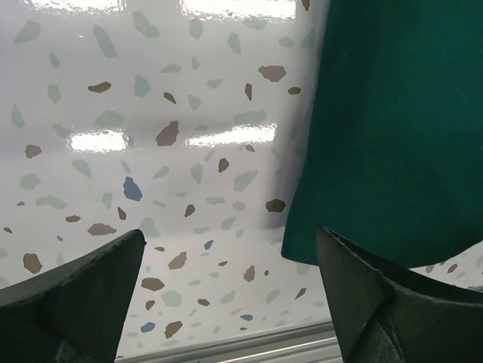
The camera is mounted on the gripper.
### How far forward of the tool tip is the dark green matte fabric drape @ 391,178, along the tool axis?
7.1 centimetres

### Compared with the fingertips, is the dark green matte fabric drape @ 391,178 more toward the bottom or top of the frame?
top

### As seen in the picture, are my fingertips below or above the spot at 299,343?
above

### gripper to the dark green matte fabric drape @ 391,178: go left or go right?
right

